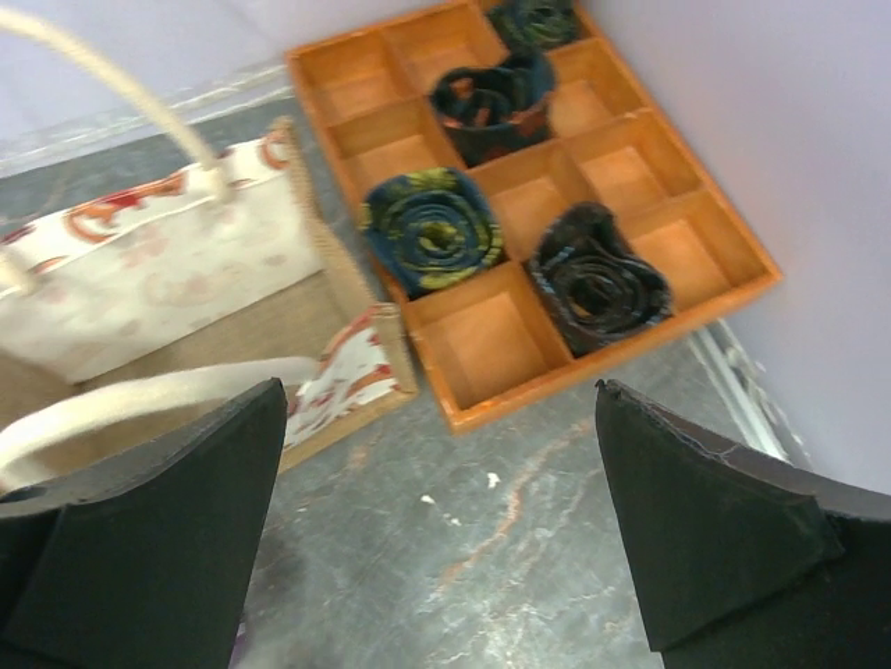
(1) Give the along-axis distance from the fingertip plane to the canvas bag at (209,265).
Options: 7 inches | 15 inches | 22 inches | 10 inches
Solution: 7 inches
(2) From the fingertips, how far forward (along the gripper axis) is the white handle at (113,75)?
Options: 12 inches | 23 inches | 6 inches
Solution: 6 inches
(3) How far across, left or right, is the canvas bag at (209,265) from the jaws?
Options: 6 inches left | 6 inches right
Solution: 6 inches left
